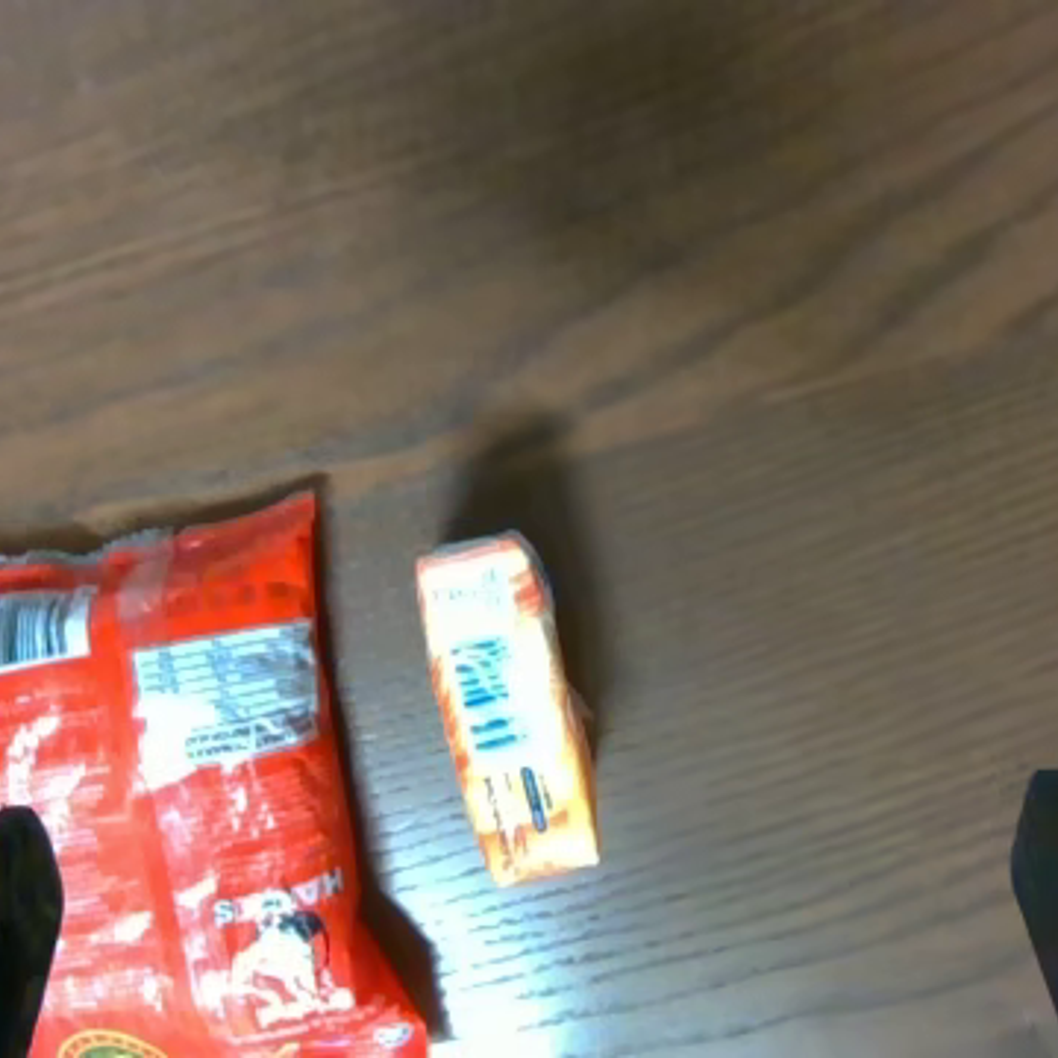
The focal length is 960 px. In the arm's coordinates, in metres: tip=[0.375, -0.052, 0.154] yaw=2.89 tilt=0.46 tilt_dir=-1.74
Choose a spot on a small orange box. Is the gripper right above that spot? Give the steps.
Small orange box: at (509, 706)
Going straight down, the gripper lands at: (532, 701)
Gap right in the image: about -0.006 m
Gap up in the image: about -0.001 m
Image right, in the arm's axes = (cos(yaw), sin(yaw)) = (cos(2.89), sin(2.89)) = (-0.969, 0.249)
Image up, in the arm's axes = (-sin(yaw), cos(yaw)) = (-0.249, -0.969)
Move = gap right * image right + gap up * image up = -0.006 * (-0.969, 0.249) + (-0.001) * (-0.249, -0.969) = (0.006, -0.001) m
New position = tip + move = (0.375, -0.052) + (0.006, -0.001) = (0.381, -0.053) m
Distance to move = sqrt(0.006^2 + (-0.001)^2) = 0.006 m
Lined up (within 0.02 m)? 0.006 < 0.02, so yes
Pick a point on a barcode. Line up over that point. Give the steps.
Barcode: at (16, 630)
Going straight down, the gripper lands at: (532, 701)
Gap right in the image: about -0.130 m
Gap up in the image: about 0.011 m
Image right, in the arm's axes = (cos(yaw), sin(yaw)) = (cos(2.89), sin(2.89)) = (-0.969, 0.249)
Image up, in the arm's axes = (-sin(yaw), cos(yaw)) = (-0.249, -0.969)
Move = gap right * image right + gap up * image up = -0.130 * (-0.969, 0.249) + 0.011 * (-0.249, -0.969) = (0.123, -0.043) m
New position = tip + move = (0.375, -0.052) + (0.123, -0.043) = (0.498, -0.095) m
Distance to move = sqrt(0.123^2 + (-0.043)^2) = 0.130 m
Lined up to begin with (within 0.02 m)? 0.130 >= 0.02, so no
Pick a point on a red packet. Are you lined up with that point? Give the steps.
Red packet: at (157, 792)
Going straight down, the gripper lands at: (532, 701)
Gap right in the image: about -0.092 m
Gap up in the image: about -0.027 m
Image right, in the arm's axes = (cos(yaw), sin(yaw)) = (cos(2.89), sin(2.89)) = (-0.969, 0.249)
Image up, in the arm's axes = (-sin(yaw), cos(yaw)) = (-0.249, -0.969)
Move = gap right * image right + gap up * image up = -0.092 * (-0.969, 0.249) + (-0.027) * (-0.249, -0.969) = (0.096, 0.003) m
New position = tip + move = (0.375, -0.052) + (0.096, 0.003) = (0.471, -0.049) m
Distance to move = sqrt(0.096^2 + 0.003^2) = 0.096 m
Lined up (within 0.02 m)? 0.096 >= 0.02, so no
